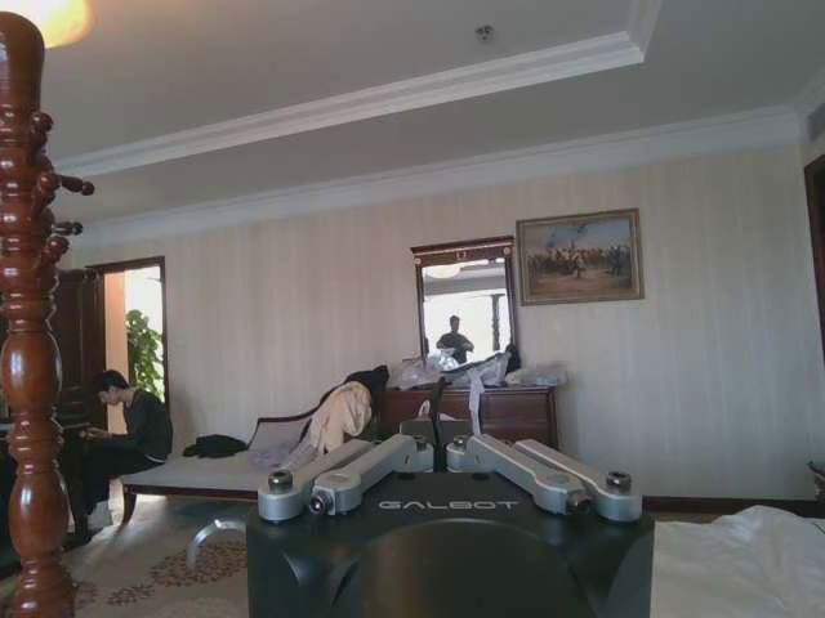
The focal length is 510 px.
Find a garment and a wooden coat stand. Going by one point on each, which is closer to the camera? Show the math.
Garment: at (147, 419), depth ≈ 367.6 cm
Wooden coat stand: at (32, 241), depth ≈ 84.8 cm
Compare the depths: 84.8 < 367.6
Closer: wooden coat stand
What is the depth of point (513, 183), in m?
3.653
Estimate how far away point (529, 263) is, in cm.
358.4
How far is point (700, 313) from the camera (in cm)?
325.4
